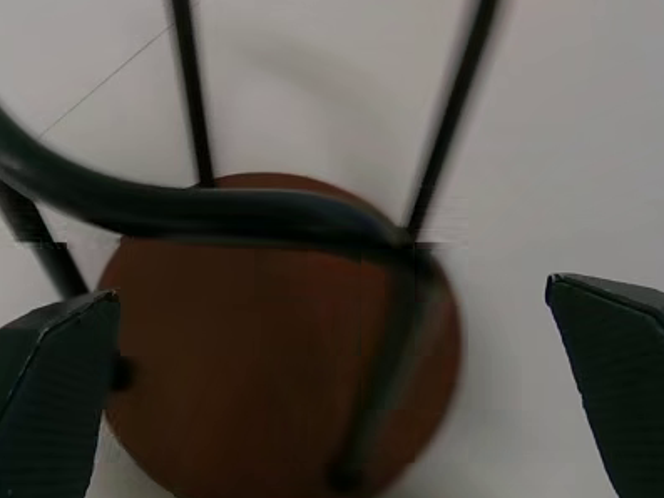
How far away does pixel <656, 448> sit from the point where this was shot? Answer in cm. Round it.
8 centimetres

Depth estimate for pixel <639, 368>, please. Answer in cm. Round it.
9 centimetres

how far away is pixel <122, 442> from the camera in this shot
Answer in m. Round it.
0.17 metres

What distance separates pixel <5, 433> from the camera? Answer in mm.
63 millimetres

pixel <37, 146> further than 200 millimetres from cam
no

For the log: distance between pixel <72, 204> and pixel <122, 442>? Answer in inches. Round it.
4 inches

